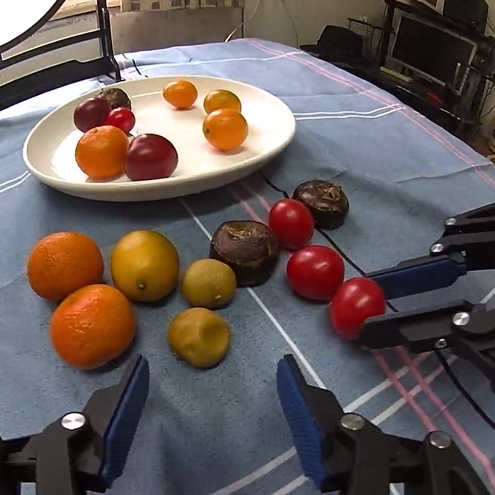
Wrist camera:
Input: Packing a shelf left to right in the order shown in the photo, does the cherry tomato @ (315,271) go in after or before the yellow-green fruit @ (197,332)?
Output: After
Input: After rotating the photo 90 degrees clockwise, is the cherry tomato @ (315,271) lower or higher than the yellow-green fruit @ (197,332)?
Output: Lower
